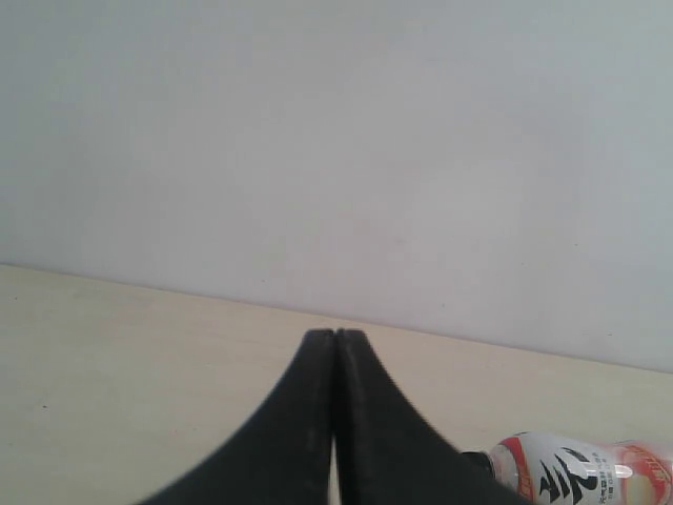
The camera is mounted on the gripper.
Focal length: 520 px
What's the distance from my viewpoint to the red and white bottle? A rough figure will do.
The red and white bottle sits about 39 cm away.
